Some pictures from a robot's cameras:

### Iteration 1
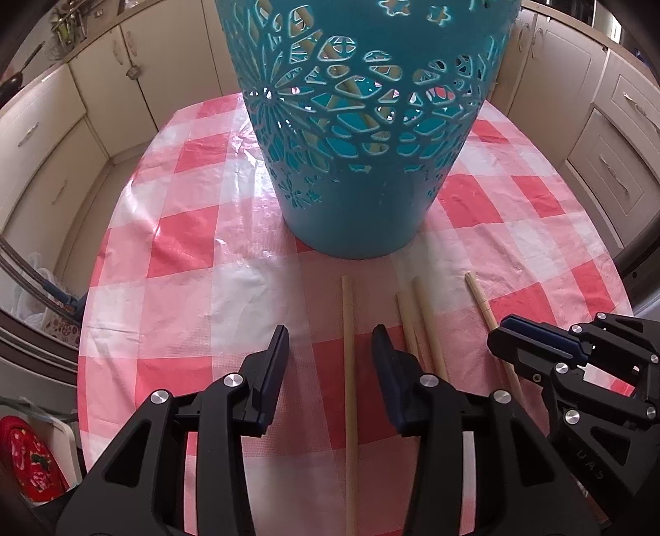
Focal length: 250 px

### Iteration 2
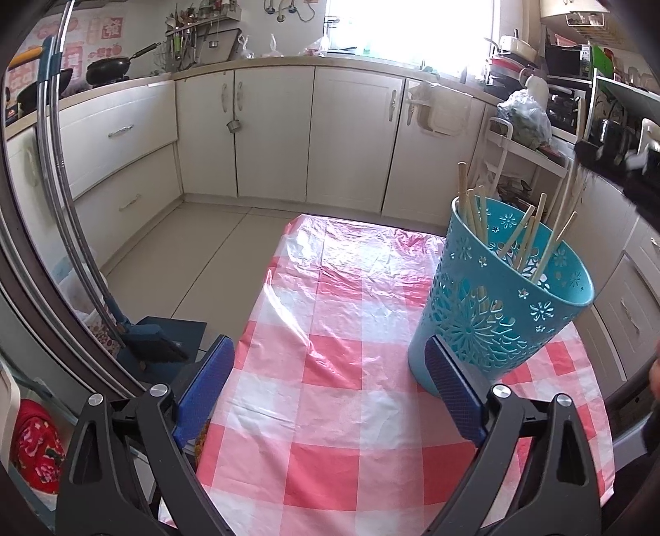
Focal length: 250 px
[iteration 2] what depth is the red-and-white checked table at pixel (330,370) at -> about 24.1 cm
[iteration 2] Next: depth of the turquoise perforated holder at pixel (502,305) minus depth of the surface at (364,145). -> about -93.1 cm
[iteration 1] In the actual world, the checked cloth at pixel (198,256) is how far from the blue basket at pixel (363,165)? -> about 13.4 cm
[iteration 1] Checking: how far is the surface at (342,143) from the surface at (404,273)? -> about 10.0 cm
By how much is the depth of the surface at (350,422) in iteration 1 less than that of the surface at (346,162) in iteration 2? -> 101.3 cm
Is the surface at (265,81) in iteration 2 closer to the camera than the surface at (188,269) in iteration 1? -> nope
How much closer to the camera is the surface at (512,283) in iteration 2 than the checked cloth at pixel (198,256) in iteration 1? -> 4.8 cm
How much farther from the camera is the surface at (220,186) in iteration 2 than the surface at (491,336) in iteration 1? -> 118.6 cm
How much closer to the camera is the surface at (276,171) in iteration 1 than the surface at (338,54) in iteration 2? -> 109.6 cm
